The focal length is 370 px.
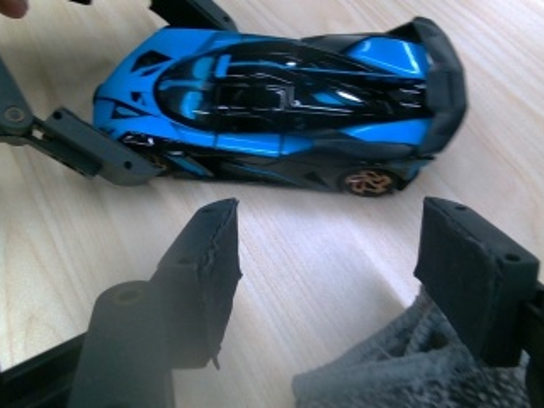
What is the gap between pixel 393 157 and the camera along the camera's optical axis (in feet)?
0.428

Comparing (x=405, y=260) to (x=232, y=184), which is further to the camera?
(x=232, y=184)

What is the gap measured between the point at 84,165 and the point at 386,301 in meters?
0.120

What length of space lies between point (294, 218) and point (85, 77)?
5.35 inches

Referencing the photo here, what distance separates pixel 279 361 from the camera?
12.4 cm

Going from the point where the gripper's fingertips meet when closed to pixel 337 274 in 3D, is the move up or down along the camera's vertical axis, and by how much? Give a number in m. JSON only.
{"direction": "down", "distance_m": 0.020}

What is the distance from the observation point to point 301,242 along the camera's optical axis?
14.2 cm

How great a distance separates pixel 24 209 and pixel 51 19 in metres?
0.127

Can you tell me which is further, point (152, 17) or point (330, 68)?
point (152, 17)

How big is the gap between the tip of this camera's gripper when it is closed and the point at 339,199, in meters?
0.040

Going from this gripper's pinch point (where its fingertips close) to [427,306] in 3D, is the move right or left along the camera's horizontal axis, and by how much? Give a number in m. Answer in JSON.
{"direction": "right", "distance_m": 0.028}

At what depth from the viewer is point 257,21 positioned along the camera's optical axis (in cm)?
20.4

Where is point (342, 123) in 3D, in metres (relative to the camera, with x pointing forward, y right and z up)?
(0.135, 0.026, 0.030)

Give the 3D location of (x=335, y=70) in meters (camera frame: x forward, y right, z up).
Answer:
(0.139, 0.024, 0.051)

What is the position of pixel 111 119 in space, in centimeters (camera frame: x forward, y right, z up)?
(15.3, -6.4, 3.4)

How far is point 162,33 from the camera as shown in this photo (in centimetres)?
16.8

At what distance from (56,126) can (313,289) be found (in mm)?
106

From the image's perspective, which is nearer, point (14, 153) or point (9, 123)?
point (9, 123)

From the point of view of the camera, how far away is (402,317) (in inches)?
4.86

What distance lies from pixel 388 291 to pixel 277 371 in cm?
4.7

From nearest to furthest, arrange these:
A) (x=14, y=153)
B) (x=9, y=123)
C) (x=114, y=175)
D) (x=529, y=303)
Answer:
(x=529, y=303), (x=9, y=123), (x=114, y=175), (x=14, y=153)

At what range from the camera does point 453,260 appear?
3.15 inches

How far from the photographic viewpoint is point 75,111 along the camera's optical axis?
186 mm

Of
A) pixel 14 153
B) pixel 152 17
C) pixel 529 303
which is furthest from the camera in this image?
pixel 152 17

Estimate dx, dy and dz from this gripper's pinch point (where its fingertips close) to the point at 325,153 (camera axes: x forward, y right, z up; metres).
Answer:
(0.023, 0.003, 0.025)

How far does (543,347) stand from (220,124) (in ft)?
0.391

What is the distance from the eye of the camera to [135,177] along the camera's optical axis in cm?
14.0
